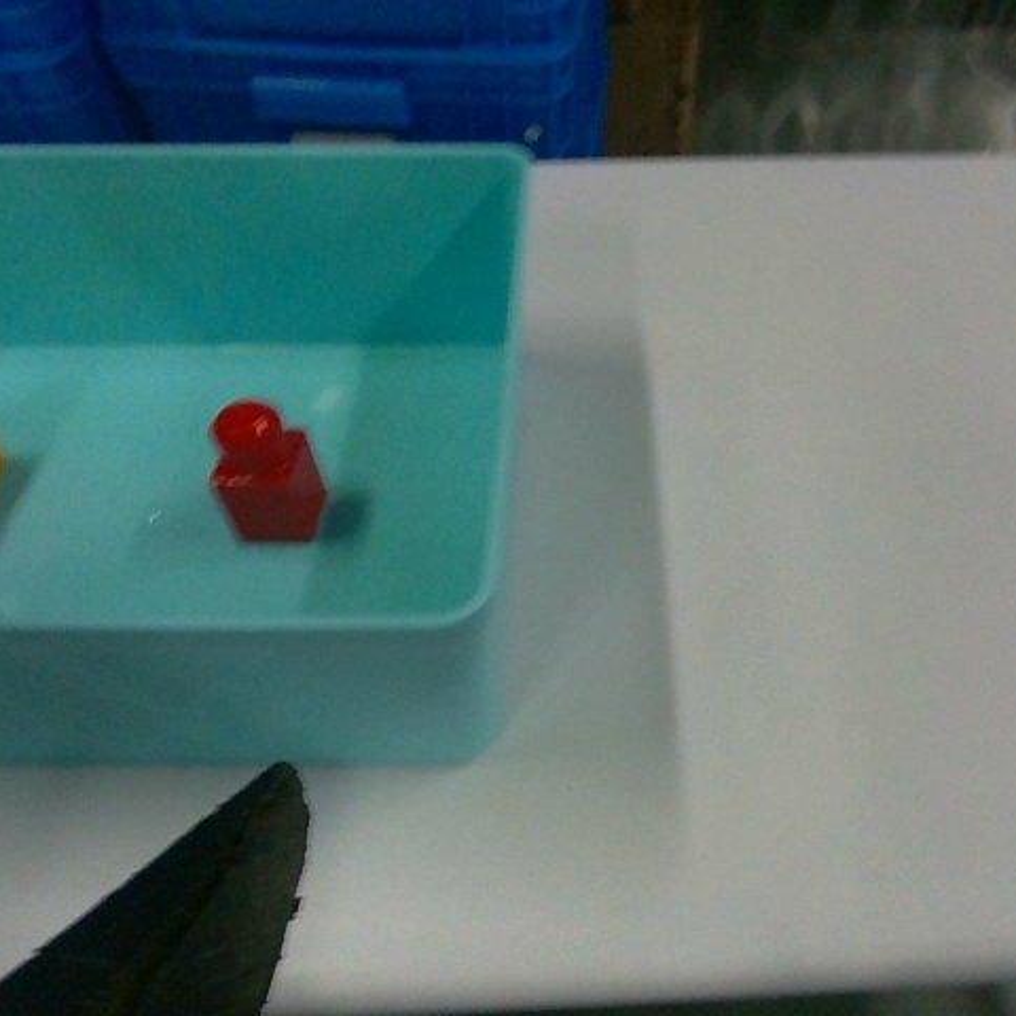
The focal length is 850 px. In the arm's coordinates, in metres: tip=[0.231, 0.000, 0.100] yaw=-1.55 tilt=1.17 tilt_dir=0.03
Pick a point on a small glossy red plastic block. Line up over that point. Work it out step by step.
Small glossy red plastic block: pixel (265, 477)
Going straight down, the gripper lands at: (628, 978)
Gap right in the image ≈ -0.133 m
Gap up in the image ≈ 0.157 m
Image right, in the arm's axes = (cos(yaw), sin(yaw)) = (cos(-1.55), sin(-1.55)) = (0.021, -1.000)
Image up, in the arm's axes = (-sin(yaw), cos(yaw)) = (1.000, 0.021)
Move = gap right × image right + gap up × image up = -0.133 × (0.021, -1.000) + 0.157 × (1.000, 0.021) = (0.154, 0.136) m
Target = tip + move = (0.231, 0.000) + (0.154, 0.136) = (0.385, 0.136) m
Distance to move = √(0.154² + 0.136²) = 0.205 m
Lined up before the move (within 0.02 m)? 0.205 ≥ 0.02, so no
